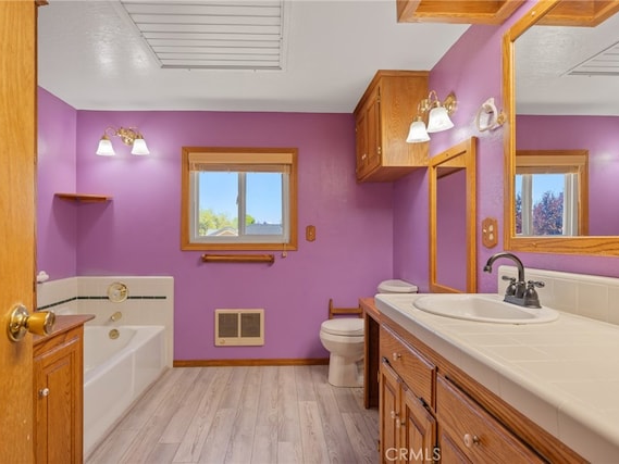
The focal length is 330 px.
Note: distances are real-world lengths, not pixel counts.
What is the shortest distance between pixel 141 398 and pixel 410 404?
2.03 meters

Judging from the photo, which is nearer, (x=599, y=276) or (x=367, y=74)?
(x=599, y=276)

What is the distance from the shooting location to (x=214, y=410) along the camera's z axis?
2.19 metres

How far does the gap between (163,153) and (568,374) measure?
3.08 m

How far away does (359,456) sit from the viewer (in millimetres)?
1754

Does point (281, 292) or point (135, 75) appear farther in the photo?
point (281, 292)

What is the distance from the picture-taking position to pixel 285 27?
1786mm

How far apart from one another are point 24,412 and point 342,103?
2.81 metres

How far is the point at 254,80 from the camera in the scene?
2.41m

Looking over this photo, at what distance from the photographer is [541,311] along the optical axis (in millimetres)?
1131

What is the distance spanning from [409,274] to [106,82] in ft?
9.02

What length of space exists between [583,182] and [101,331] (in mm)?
3248

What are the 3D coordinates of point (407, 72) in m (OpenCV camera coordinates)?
(0.67, -1.10, 2.33)

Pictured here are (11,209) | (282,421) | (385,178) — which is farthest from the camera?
(385,178)

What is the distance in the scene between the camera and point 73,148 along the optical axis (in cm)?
287

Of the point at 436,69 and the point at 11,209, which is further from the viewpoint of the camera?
the point at 436,69

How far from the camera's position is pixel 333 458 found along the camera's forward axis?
1.74 metres

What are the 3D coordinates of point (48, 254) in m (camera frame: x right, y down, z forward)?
(-2.06, 0.18, 2.55)

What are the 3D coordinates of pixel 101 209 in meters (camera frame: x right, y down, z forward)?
(-1.87, -0.21, 2.91)

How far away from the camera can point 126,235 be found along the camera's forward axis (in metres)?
2.93

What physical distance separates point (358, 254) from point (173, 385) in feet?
6.16

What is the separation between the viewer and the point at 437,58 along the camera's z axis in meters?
2.16

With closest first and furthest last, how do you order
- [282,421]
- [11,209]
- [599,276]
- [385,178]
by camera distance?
[11,209], [599,276], [282,421], [385,178]
